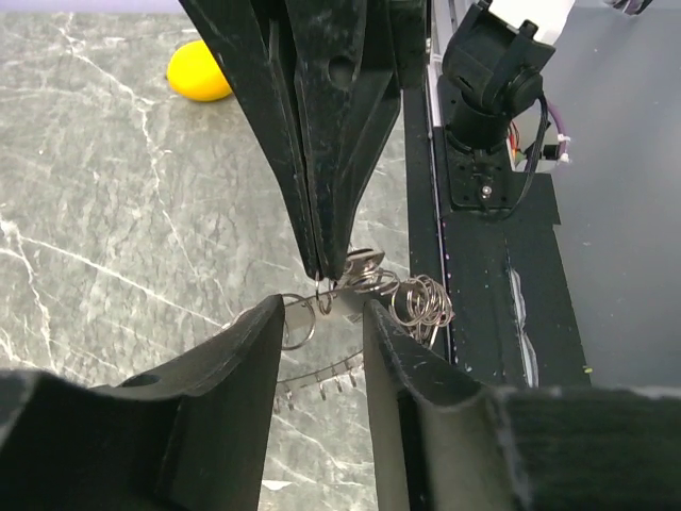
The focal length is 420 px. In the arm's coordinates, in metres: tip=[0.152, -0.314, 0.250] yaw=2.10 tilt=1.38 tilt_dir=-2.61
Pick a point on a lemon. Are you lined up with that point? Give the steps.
Lemon: pixel (195, 75)
Where the gripper would land if lowered vertically: (342, 410)
Gap right in the image ≈ -0.173 m
Gap up in the image ≈ 0.362 m
Image right, in the arm's axes = (cos(yaw), sin(yaw)) = (cos(2.10), sin(2.10)) = (-0.505, 0.863)
Image up, in the arm's axes = (-sin(yaw), cos(yaw)) = (-0.863, -0.505)
Move = gap right × image right + gap up × image up = -0.173 × (-0.505, 0.863) + 0.362 × (-0.863, -0.505) = (-0.225, -0.332) m
Target = tip + move = (0.152, -0.314) + (-0.225, -0.332) = (-0.073, -0.646) m
Length of the move = √((-0.225)² + (-0.332)²) = 0.401 m
Lined up (within 0.02 m)? 0.401 ≥ 0.02, so no
